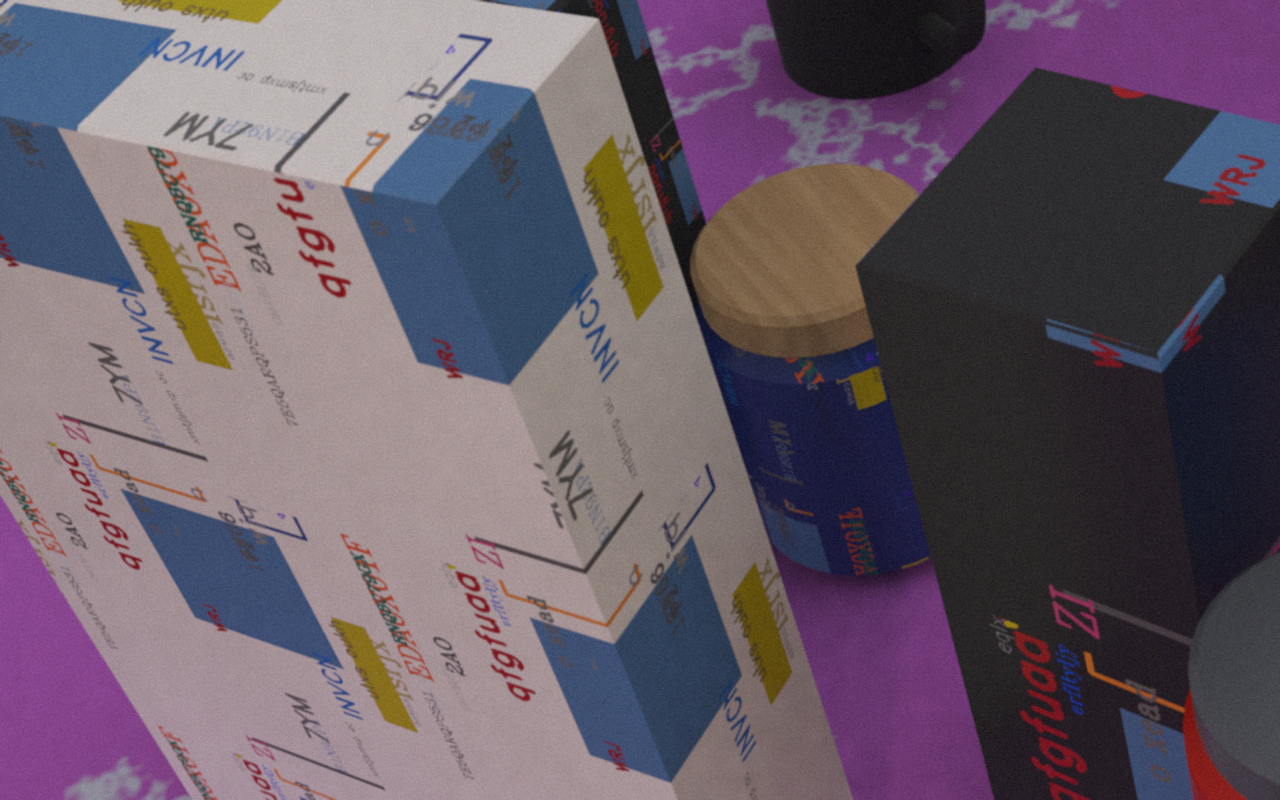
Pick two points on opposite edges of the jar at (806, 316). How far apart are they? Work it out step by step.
Real span ≈ 11.5 cm
Endpoints: (802, 167), (815, 569)
Span in pixels = √((815 − 802)² + (569 − 167)²) = 402 px
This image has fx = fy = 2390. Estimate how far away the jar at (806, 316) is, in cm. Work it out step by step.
Depth = focal length × real span / span in pixels = 2390 × 11.5 / 402 = 68.4 cm
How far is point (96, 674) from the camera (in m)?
0.74
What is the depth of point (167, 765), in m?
0.70
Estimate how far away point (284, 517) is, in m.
0.52
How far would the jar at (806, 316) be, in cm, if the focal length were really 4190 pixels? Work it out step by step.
Depth = focal length × real span / span in pixels = 4190 × 11.5 / 402 = 119.9 cm
